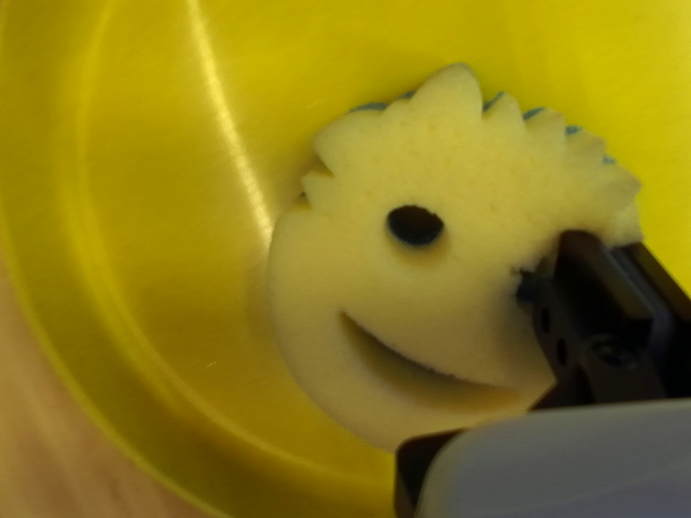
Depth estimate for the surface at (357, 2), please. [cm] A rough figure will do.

18 centimetres

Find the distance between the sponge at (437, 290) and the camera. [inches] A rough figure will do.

6 inches

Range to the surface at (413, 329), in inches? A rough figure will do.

7 inches

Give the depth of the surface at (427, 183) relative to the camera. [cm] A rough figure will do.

16 centimetres

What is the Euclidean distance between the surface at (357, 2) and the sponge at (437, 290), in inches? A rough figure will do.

3 inches

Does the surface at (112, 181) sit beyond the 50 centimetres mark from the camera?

no

